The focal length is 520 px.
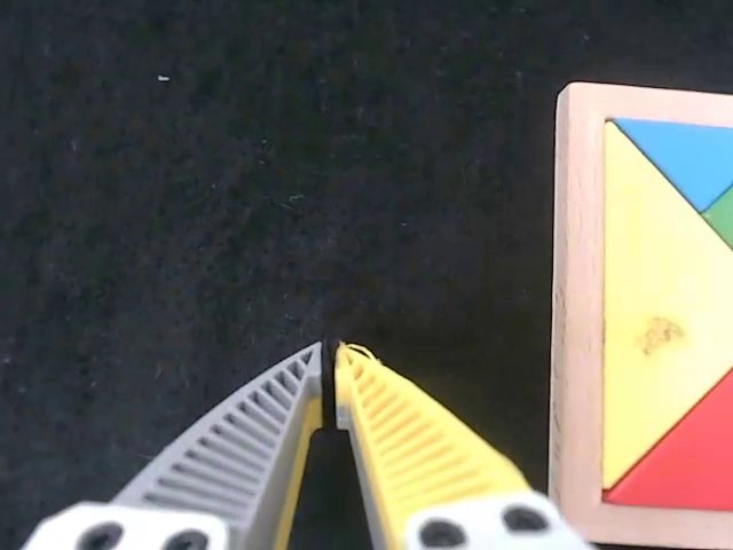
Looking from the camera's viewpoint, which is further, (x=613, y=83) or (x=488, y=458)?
(x=613, y=83)

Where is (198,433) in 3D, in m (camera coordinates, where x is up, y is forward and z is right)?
(-0.030, 0.096, -0.028)

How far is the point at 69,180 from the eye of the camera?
14.2 cm

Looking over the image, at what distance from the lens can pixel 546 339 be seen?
0.466ft

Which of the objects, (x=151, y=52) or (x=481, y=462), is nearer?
(x=481, y=462)

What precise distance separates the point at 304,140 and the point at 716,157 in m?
0.117

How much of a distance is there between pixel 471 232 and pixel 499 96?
0.041m

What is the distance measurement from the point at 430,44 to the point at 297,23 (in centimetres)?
3.9

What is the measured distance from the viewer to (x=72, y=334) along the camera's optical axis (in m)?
0.137

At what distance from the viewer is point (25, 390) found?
0.135m

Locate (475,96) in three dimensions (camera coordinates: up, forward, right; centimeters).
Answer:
(4.9, 15.0, 3.5)

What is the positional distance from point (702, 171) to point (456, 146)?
69 mm

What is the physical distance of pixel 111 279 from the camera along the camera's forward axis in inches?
5.48

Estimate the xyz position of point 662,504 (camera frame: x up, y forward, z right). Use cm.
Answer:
(-6.0, 13.3, 7.9)

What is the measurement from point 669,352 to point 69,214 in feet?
0.539

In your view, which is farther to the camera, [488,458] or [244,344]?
[244,344]

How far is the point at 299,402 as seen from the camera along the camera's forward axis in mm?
106

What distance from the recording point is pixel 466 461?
87 millimetres

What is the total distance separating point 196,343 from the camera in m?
0.138

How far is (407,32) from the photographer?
152 millimetres

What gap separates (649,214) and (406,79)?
0.078m
